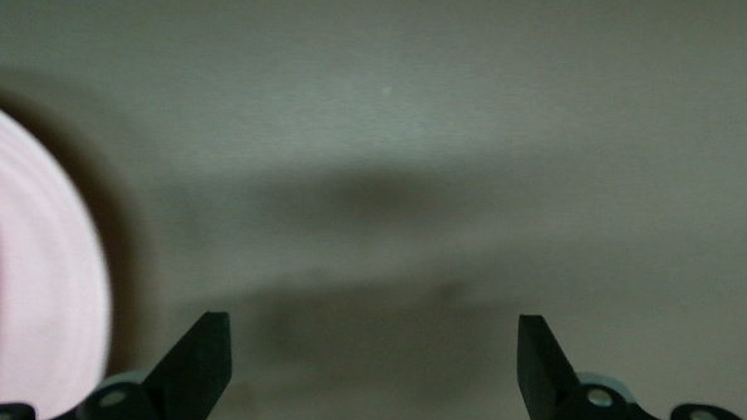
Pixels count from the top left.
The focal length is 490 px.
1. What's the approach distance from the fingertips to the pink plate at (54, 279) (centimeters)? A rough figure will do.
3 cm
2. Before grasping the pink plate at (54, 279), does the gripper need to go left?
Yes
